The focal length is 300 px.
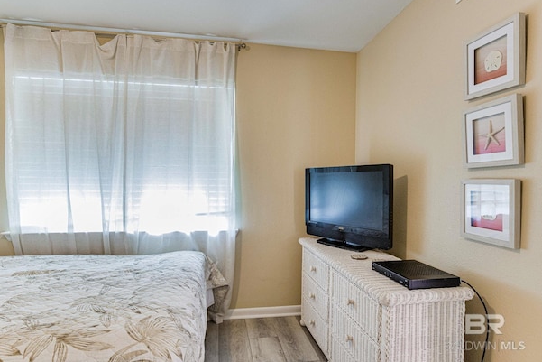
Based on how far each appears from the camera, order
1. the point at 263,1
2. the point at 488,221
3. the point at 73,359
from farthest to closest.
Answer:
1. the point at 263,1
2. the point at 488,221
3. the point at 73,359

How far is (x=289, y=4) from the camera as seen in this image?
2.14 m

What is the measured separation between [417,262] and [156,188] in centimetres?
207

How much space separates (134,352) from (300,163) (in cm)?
209

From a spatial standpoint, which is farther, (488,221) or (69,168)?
(69,168)

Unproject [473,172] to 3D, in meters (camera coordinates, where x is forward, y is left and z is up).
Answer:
(1.54, -1.05, 0.04)

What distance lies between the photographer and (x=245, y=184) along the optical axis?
9.08ft

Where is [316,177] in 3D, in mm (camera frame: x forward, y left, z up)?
(2617, -396, 31)

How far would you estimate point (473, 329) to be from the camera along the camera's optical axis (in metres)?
1.51

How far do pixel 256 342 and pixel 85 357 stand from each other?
1.55 metres

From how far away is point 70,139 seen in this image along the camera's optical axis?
8.01ft

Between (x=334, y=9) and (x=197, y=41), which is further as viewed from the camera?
(x=197, y=41)

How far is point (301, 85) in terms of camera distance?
2846mm

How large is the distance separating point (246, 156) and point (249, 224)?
0.64 meters

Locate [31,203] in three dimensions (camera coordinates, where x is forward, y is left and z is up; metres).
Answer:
(2.41, 1.98, -0.19)

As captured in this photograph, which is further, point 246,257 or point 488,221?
point 246,257

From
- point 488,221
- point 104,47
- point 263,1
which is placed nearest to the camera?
point 488,221

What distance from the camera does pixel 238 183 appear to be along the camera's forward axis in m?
2.75

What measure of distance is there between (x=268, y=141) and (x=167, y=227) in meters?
1.20

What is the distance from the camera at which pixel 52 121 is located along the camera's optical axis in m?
2.42

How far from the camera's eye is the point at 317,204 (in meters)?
2.58

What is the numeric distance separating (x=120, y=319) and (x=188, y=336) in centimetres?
30

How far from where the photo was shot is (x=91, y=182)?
2.47 meters
